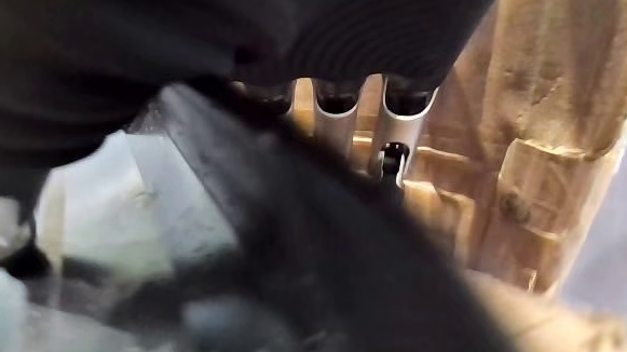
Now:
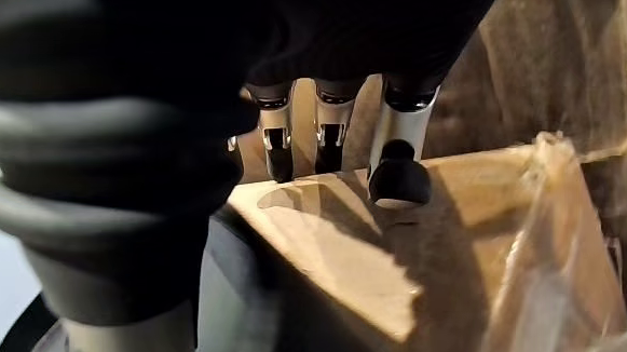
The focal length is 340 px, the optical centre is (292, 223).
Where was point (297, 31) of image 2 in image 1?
on the gripper
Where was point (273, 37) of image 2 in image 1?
on the gripper
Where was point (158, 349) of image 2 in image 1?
on the gripper
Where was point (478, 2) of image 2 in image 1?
on the gripper
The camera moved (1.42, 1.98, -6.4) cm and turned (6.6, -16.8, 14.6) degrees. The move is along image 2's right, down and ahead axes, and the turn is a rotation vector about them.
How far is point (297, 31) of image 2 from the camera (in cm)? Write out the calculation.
In image 1: it moves with the camera, so can't triangulate
Estimated depth ≈ 6.8 cm
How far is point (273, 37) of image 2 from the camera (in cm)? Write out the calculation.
In image 1: it moves with the camera, so can't triangulate
Estimated depth ≈ 6.2 cm
